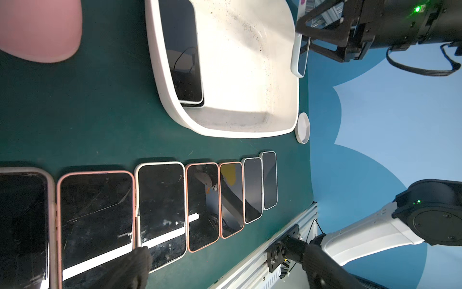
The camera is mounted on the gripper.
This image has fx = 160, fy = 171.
lateral gap from the gripper to the phone seen at 159,178	left 10.4 centimeters
camera depth of the phone seen at 159,178	24.6 centimeters
